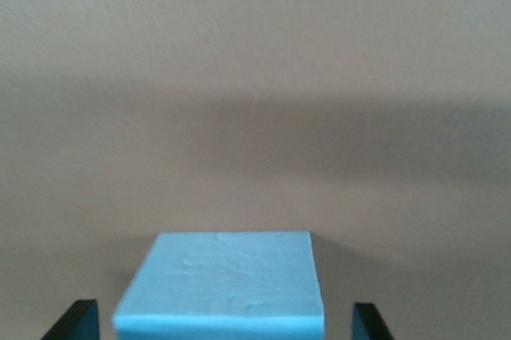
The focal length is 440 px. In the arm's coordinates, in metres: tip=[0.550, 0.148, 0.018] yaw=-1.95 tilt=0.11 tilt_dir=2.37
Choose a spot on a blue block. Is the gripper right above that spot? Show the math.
Blue block: pixel (220, 334)
Where the gripper would land: (230, 313)
Error right in the image ≈ 0.002 m
Error up in the image ≈ 0.018 m, ignoring height (the point only appears below the landing spot because of the viewpoint)
Image right, in the arm's axes = (cos(yaw), sin(yaw)) = (cos(-1.95), sin(-1.95)) = (-0.370, -0.929)
Image up, in the arm's axes = (-sin(yaw), cos(yaw)) = (0.929, -0.370)
Move = error right × image right + error up × image up = 0.002 × (-0.370, -0.929) + 0.018 × (0.929, -0.370) = (0.016, -0.009) m
Target = tip + move = (0.550, 0.148) + (0.016, -0.009) = (0.566, 0.139) m
Length of the move = √(0.016² + (-0.009)²) = 0.018 m
Lined up (within 0.02 m)? 0.018 < 0.02, so yes
